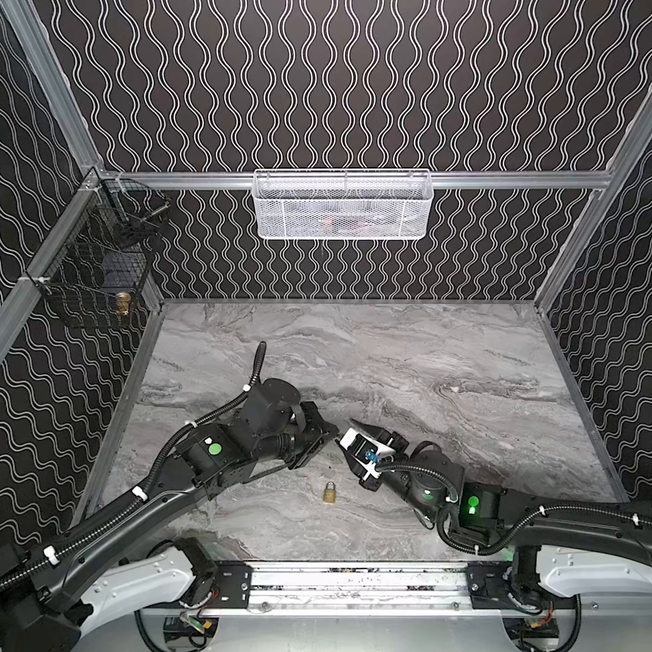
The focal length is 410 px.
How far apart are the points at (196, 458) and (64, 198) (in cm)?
68.4
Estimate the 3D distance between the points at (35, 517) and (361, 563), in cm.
62.3
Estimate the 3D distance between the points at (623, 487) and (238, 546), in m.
0.867
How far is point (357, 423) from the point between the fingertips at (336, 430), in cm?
4.7
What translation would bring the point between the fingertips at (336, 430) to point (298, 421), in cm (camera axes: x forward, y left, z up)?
-8.3, 6.3, 3.1
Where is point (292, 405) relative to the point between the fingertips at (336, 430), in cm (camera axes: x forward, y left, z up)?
-18.0, 6.3, 7.2
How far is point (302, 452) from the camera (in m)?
0.639
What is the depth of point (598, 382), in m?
1.004
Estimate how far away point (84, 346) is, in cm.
90.7
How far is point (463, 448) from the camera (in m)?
0.933
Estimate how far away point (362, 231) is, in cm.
91.8
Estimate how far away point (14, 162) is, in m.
0.705
